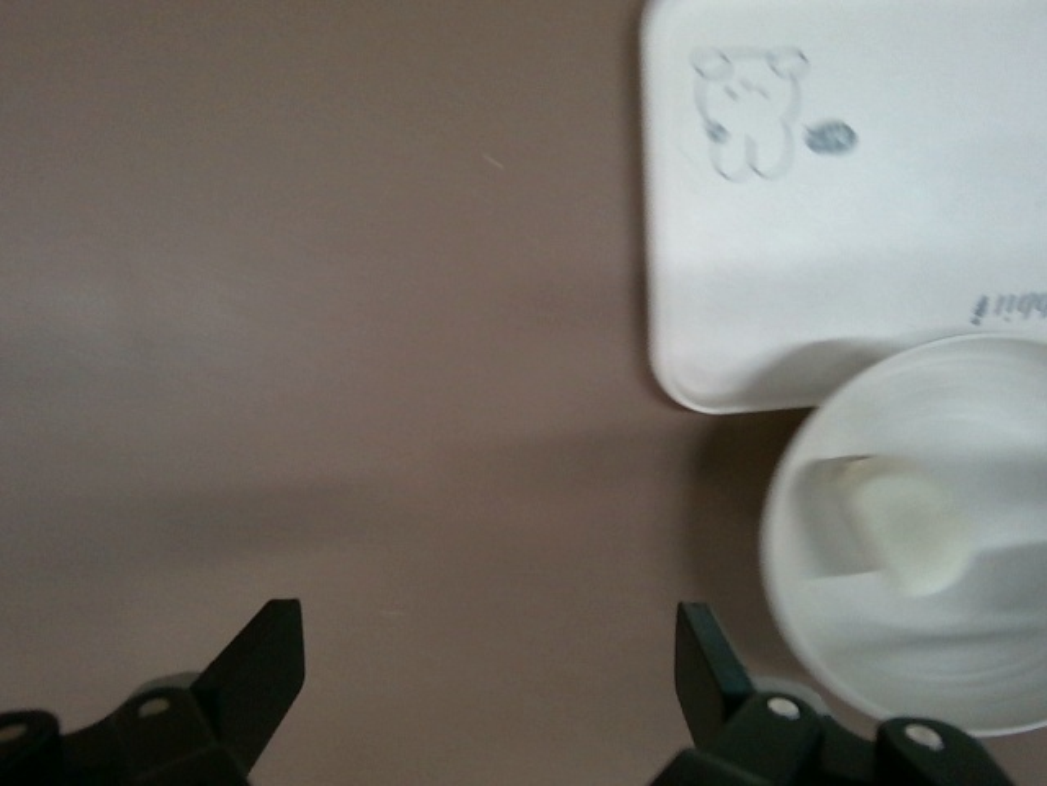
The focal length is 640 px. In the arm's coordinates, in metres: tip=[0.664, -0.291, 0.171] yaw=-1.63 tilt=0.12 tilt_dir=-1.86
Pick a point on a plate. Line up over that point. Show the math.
Plate: pixel (982, 654)
Spot straight below the gripper: (472, 481)
Gap right in the image ≈ 0.288 m
Gap up in the image ≈ -0.111 m
Image right, in the arm's axes = (cos(yaw), sin(yaw)) = (cos(-1.63), sin(-1.63)) = (-0.059, -0.998)
Image up, in the arm's axes = (-sin(yaw), cos(yaw)) = (0.998, -0.059)
Move = gap right × image right + gap up × image up = 0.288 × (-0.059, -0.998) + (-0.111) × (0.998, -0.059) = (-0.128, -0.281) m
New position = tip + move = (0.664, -0.291) + (-0.128, -0.281) = (0.536, -0.572) m
Distance to move = √((-0.128)² + (-0.281)²) = 0.309 m
Lined up to begin with (within 0.02 m)? 0.309 ≥ 0.02, so no
